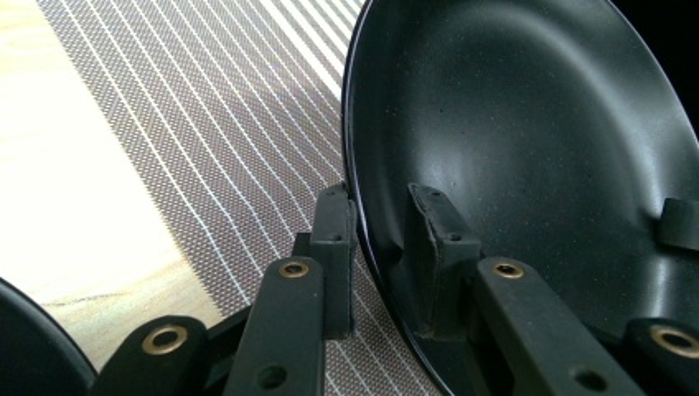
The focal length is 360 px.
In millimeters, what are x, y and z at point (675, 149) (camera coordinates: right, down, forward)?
(172, -26, 188)

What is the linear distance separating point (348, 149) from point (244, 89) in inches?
6.09

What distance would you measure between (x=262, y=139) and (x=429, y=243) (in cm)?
15.8

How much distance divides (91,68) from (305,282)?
0.637 feet

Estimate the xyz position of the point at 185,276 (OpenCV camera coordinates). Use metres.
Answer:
(-0.071, 0.034, 0.154)

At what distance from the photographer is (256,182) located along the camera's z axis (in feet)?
0.65

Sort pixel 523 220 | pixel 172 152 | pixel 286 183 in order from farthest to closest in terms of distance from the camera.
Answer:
1. pixel 286 183
2. pixel 172 152
3. pixel 523 220

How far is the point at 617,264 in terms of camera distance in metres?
0.17

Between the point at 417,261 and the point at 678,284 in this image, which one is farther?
the point at 678,284

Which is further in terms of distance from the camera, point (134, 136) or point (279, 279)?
point (134, 136)

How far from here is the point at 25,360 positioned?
0.09m

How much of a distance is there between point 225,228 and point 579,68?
20.5 cm

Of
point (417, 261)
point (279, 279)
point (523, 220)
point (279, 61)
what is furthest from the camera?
point (279, 61)

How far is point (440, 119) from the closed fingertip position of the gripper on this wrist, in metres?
0.07

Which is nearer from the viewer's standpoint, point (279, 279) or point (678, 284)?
point (279, 279)

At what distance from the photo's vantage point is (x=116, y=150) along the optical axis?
0.554 ft

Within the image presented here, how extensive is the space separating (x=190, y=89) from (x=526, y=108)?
18.6 cm

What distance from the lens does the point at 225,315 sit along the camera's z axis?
0.502 ft

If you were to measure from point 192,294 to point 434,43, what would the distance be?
0.503 feet

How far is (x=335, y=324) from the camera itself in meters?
0.07

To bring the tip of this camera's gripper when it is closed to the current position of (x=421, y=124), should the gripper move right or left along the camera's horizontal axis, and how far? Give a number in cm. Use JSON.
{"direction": "right", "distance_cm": 2.0}

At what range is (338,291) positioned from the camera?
3.00 inches

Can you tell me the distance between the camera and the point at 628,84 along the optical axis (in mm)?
193

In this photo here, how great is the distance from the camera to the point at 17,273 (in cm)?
12.8

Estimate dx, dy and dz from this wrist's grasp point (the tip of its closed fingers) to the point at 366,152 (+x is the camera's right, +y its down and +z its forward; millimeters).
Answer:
(-4, -22, 1)

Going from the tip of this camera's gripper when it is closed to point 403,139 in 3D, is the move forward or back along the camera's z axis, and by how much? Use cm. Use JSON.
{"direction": "forward", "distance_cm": 2.2}

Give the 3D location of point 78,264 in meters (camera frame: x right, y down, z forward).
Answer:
(-0.106, 0.026, 0.138)
